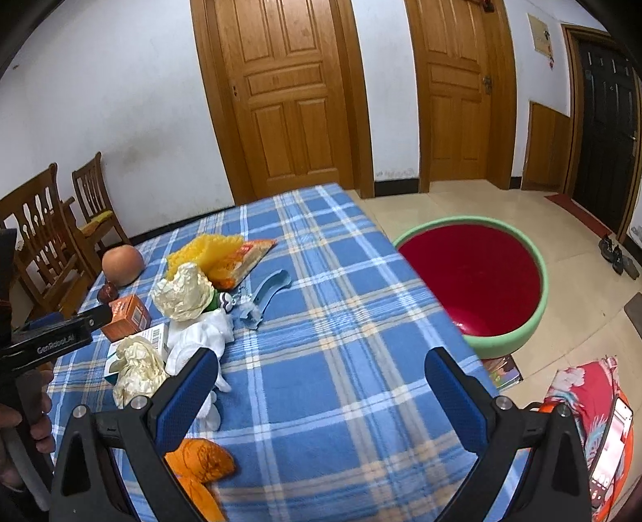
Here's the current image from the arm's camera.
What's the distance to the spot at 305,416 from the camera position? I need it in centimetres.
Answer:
16 centimetres
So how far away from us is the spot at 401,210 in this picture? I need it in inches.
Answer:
62 inches
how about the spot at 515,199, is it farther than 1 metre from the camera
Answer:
yes
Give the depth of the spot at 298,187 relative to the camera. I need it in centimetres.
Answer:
191 centimetres
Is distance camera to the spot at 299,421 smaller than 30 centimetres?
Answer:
yes
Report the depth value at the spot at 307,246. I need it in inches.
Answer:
13 inches
